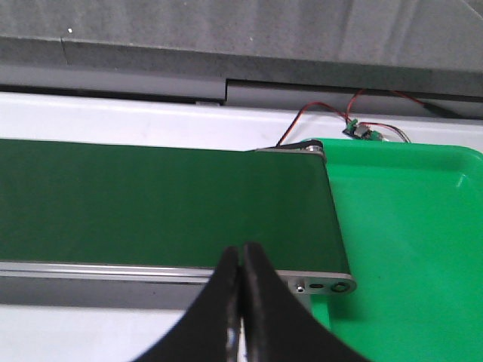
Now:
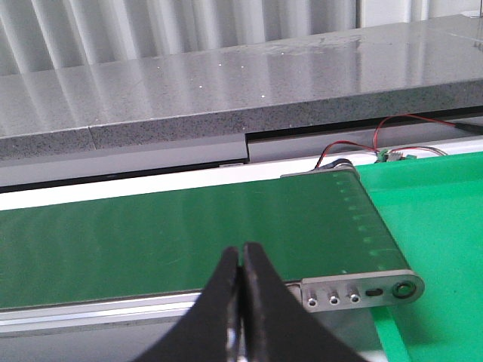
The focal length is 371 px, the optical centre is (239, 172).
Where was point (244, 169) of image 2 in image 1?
[220, 112]
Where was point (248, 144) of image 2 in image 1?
[228, 87]
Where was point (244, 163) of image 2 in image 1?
[221, 104]
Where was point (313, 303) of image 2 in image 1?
hidden
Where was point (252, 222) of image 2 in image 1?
[225, 198]
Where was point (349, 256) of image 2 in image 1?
[303, 252]
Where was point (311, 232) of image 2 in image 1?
[275, 220]
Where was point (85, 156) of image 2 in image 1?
[54, 67]
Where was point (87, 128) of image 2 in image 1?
[60, 41]
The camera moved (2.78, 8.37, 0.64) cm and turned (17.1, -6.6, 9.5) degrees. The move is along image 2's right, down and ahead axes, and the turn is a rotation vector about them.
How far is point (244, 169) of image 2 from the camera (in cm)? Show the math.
Match in image 1: (220, 112)
Lens distortion: small
With the camera's turn undone = (220, 112) rotated by (-17.1, 6.6, -9.5) degrees = (263, 224)
Shift in y = 224 − 169 = 55 px
Pixels from centre = 224 − 172 = 52 px
Depth = (focal length × move down − pixels from centre × move ahead) / shift = (371 × 8.37 − 52 × 0.64) / 55 = (3105.27 − 33.28) / 55 = 3071.99 / 55 = 55.9 cm
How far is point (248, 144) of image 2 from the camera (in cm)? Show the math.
Match in image 1: (228, 87)
Lens distortion: small
With the camera's turn undone = (228, 87) rotated by (-17.1, 6.6, -9.5) degrees = (266, 198)
Shift in y = 198 − 144 = 54 px
Pixels from centre = 198 − 172 = 26 px
Depth = (focal length × move down − pixels from centre × move ahead) / shift = (371 × 8.37 − 26 × 0.64) / 54 = (3105.27 − 16.64) / 54 = 3088.63 / 54 = 57.2 cm
